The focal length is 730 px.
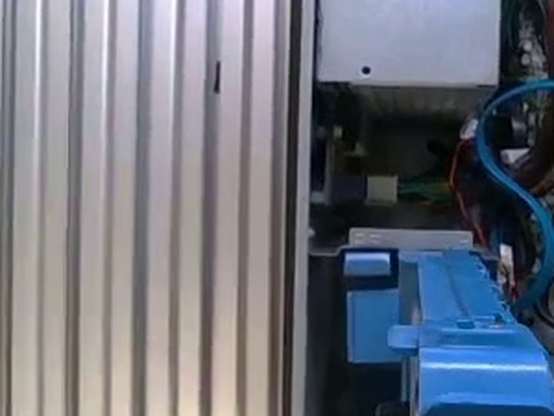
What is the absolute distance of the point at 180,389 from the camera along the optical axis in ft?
1.44

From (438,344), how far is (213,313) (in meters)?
0.33

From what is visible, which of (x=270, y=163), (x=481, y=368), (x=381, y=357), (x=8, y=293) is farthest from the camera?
(x=8, y=293)

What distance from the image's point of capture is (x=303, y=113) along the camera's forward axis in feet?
0.82

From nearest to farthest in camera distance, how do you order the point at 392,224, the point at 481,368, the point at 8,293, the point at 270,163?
the point at 481,368 → the point at 392,224 → the point at 270,163 → the point at 8,293

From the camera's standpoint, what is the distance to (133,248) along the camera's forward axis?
44.1 cm

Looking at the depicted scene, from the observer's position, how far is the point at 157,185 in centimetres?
43.8

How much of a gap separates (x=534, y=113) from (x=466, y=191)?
86 millimetres

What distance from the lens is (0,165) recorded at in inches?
17.90

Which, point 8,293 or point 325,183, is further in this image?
point 8,293

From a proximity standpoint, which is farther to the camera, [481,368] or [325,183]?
[325,183]

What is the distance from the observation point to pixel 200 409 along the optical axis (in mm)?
438

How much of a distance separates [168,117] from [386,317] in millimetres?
223

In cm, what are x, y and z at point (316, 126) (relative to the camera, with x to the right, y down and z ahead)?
(1.5, -3.0, 27.3)

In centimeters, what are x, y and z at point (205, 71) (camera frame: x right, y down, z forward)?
(-3.9, -7.9, 43.2)

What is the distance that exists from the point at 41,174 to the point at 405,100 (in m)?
0.25

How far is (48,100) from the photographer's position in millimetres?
446

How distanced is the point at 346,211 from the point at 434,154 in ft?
0.34

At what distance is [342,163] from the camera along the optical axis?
11.58 inches

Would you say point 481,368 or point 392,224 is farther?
point 392,224

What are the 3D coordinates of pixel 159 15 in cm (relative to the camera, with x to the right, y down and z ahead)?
(-6.6, -11.0, 43.6)

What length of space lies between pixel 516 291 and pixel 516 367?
23.3cm

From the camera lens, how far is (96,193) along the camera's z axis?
0.44 metres
